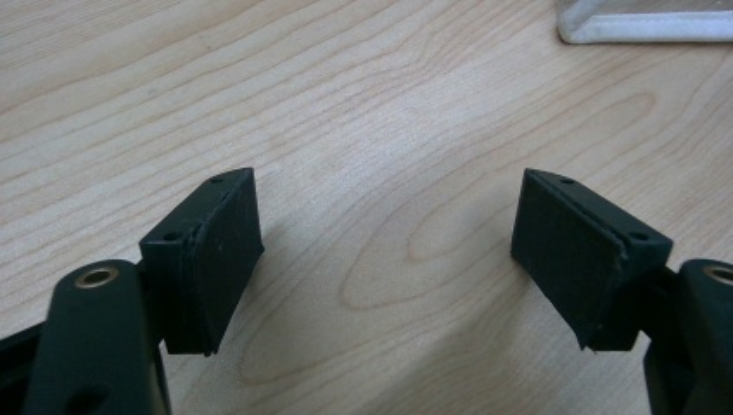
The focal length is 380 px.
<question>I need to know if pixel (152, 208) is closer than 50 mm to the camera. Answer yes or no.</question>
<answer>No.</answer>
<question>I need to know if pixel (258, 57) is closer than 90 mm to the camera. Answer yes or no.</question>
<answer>No.</answer>
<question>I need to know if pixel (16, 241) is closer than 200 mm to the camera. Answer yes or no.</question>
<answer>Yes.</answer>
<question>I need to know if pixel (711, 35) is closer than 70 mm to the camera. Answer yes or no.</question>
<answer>No.</answer>
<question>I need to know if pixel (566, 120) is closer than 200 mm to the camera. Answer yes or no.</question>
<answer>Yes.</answer>
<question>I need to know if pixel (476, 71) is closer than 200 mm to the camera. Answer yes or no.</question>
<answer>Yes.</answer>
